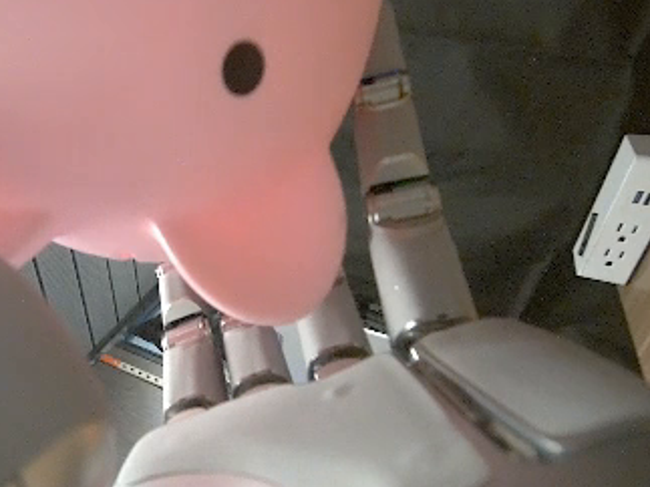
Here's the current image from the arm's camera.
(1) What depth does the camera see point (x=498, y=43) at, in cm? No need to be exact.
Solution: 61 cm
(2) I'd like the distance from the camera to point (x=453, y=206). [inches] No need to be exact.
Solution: 26 in
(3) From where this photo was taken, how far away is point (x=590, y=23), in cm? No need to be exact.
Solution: 59 cm
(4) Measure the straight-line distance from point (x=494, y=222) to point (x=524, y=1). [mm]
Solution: 229 mm
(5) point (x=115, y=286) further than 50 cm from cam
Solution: yep
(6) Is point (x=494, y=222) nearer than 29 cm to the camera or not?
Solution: nope
